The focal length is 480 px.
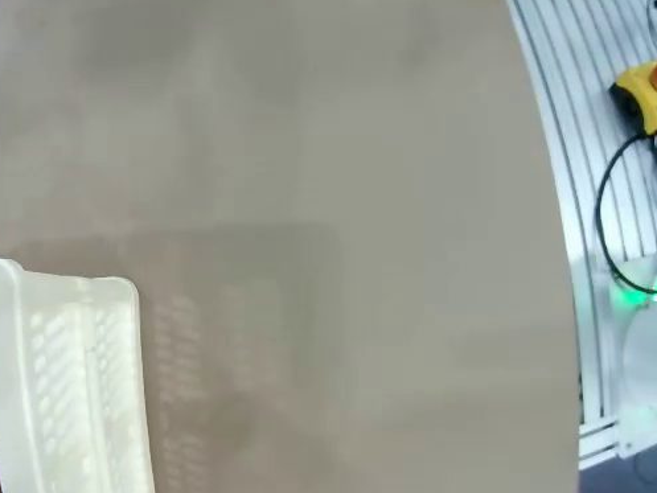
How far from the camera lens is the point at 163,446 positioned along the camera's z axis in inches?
12.79

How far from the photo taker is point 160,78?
32.0 centimetres

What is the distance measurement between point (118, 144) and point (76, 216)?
6.8cm

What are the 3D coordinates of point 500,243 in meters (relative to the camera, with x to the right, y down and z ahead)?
(0.134, -0.001, 0.357)

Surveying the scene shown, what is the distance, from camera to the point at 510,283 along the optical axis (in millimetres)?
364

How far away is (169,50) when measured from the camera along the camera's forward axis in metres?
0.315

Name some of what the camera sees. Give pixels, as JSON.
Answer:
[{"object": "yellow emergency-stop box", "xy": [655, 87]}]

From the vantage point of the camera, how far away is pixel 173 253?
1.145ft

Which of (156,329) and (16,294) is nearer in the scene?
(16,294)

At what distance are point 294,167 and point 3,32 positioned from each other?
27.2 cm

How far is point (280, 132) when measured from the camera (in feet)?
1.093

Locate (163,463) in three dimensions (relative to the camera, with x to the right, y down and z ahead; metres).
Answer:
(-0.121, 0.164, 0.320)

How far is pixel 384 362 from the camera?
14.33 inches

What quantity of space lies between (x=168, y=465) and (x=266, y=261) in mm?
174

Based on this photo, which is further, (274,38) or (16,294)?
(274,38)

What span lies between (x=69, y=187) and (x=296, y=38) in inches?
8.14

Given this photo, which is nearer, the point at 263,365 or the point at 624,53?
the point at 263,365

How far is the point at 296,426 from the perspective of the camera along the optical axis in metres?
0.340
